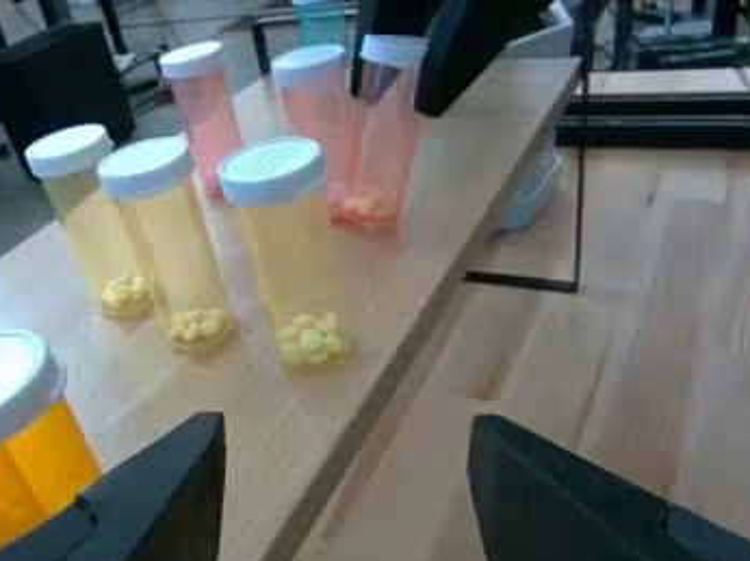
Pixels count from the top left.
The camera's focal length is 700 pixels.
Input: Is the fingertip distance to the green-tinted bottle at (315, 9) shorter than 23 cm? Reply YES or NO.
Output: NO
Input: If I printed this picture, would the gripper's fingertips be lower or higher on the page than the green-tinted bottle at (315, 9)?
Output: lower
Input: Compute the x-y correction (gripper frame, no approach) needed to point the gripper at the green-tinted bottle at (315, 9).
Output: left by 0.2 cm, up by 8.5 cm
